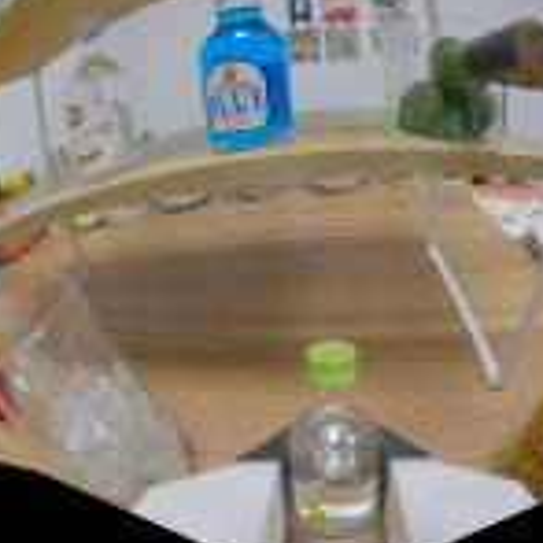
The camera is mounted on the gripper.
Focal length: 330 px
> Work out how much farther the red label seen at x=94, y=116 lies from the camera than the blue bottle seen at x=245, y=64 does. Use meters. Use a full sentence.
The distance from the camera to the red label seen at x=94, y=116 exceeds that to the blue bottle seen at x=245, y=64 by 0.022 m.
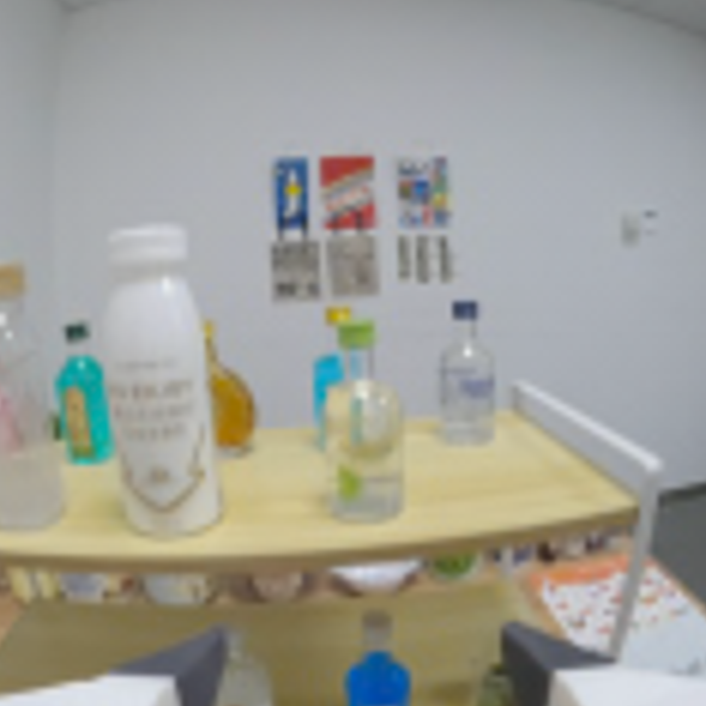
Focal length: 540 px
> Work out how much farther the spot at x=606, y=389 lies from the camera than the spot at x=69, y=521 does. Use meters. Use a full sentence.
The distance from the camera to the spot at x=606, y=389 exceeds that to the spot at x=69, y=521 by 1.955 m.
